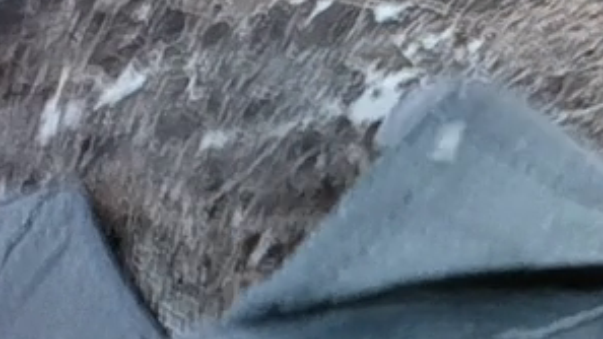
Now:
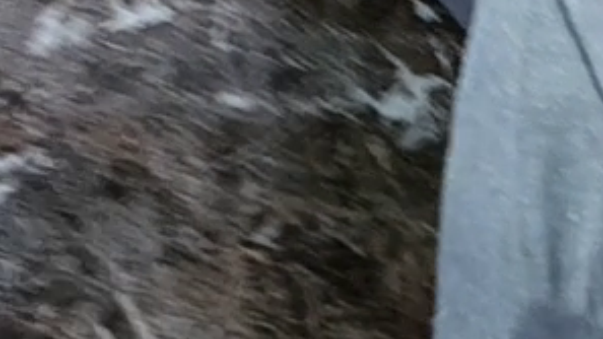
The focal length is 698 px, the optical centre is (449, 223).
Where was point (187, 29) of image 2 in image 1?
[162, 91]
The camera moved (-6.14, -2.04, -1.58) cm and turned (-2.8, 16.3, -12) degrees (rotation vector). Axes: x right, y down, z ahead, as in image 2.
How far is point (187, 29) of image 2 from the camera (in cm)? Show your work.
Match in image 1: (162, 91)
Lens distortion: too large to triangulate
Estimated depth ≈ 19.7 cm
